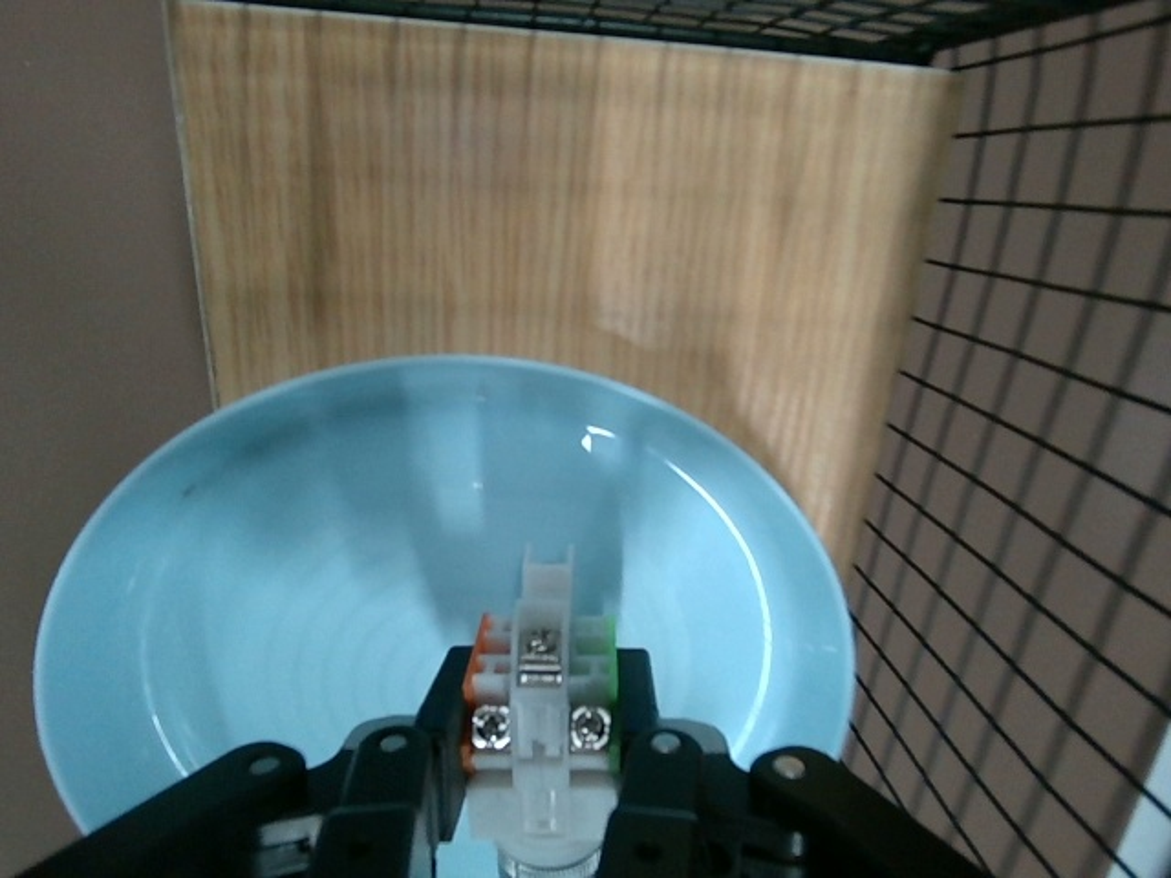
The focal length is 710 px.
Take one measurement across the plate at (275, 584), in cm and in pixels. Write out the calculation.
Physical size ≈ 16.0 cm
Edges: (45, 614), (815, 537)
Apparent size = √((815 - 45)² + (614 - 537)²) = 774 px
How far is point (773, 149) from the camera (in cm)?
14.6
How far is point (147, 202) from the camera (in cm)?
27.5
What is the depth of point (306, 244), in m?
0.142
